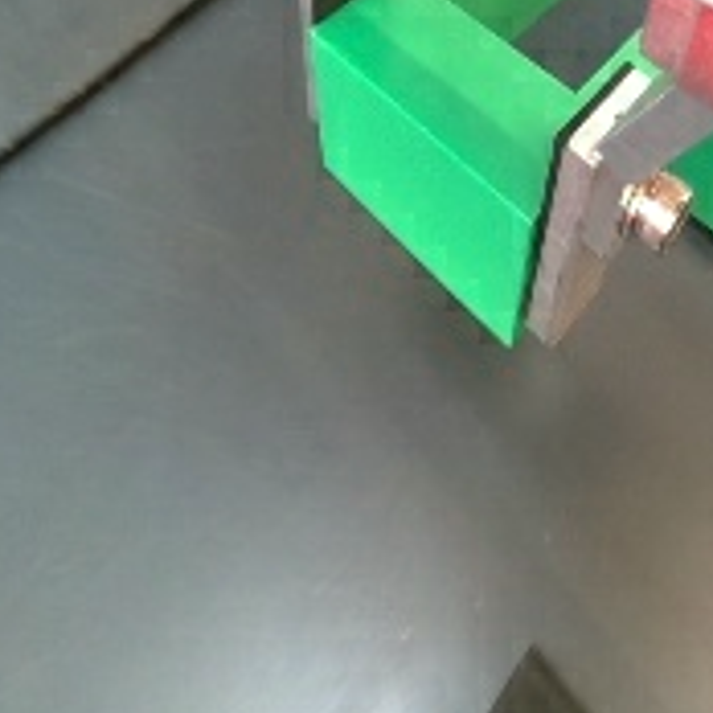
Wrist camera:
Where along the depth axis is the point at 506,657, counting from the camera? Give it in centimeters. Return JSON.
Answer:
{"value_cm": 19.9}
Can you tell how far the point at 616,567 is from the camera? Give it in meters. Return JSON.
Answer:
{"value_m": 0.204}
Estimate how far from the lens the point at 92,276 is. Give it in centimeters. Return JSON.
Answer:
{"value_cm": 27.3}
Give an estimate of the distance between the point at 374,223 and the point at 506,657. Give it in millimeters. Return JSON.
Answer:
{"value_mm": 136}
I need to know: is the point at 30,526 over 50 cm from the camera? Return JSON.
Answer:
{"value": false}
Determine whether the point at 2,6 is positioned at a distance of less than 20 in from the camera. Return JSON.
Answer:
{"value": true}
